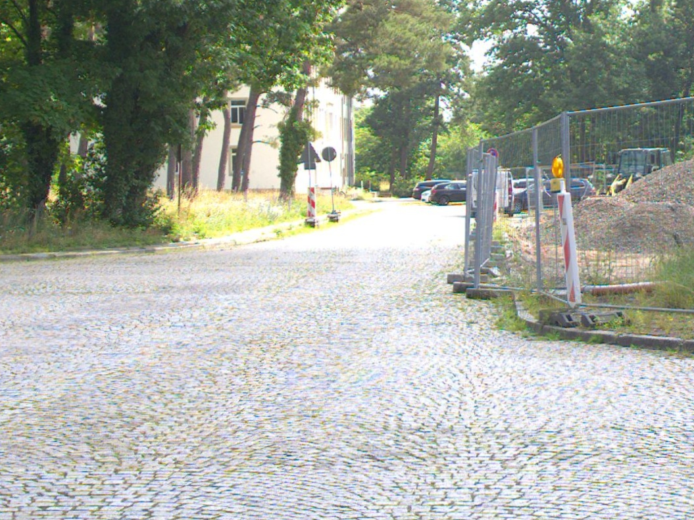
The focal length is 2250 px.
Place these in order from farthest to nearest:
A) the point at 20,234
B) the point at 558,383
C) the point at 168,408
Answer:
the point at 20,234 → the point at 558,383 → the point at 168,408

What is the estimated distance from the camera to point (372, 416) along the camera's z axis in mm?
13759

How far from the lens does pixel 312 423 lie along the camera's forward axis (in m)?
13.7

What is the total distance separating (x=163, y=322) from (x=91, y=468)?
1185 centimetres

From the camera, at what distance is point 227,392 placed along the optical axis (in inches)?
606

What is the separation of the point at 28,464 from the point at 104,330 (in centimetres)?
1100

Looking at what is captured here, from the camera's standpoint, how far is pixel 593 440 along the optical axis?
12.5 metres

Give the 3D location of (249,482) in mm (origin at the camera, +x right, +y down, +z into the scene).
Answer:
(-473, 1080, 11077)

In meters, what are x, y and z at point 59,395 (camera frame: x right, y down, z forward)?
(-1.93, 0.90, 15.26)

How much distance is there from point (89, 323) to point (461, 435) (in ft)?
36.6

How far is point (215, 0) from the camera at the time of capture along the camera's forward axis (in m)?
53.6

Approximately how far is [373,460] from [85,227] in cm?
4265

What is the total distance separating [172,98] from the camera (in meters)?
55.4

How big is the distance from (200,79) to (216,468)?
4458 centimetres

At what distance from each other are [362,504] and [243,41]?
45.0m

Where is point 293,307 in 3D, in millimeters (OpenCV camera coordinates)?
(-610, 539, 25935)

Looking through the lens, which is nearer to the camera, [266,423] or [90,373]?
[266,423]

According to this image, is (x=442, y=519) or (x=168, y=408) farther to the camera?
(x=168, y=408)

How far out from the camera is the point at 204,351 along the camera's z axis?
19374 millimetres

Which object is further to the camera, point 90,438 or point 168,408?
point 168,408

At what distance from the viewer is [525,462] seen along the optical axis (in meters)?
11.8

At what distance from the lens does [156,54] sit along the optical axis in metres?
55.3

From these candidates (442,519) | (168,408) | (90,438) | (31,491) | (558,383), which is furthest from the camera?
(558,383)
